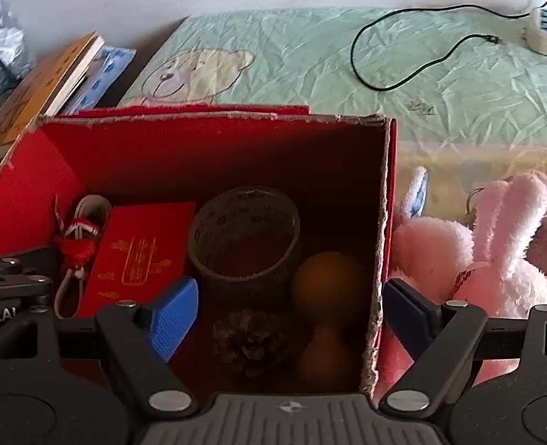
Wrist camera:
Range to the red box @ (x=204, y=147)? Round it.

Approximately 29 centimeters.

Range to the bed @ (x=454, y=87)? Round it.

Approximately 43 centimeters.

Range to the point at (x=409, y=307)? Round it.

Approximately 11 centimeters.

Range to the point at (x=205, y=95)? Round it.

Approximately 49 centimeters.

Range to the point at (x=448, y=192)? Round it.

Approximately 35 centimeters.

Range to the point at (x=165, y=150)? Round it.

Approximately 30 centimeters.

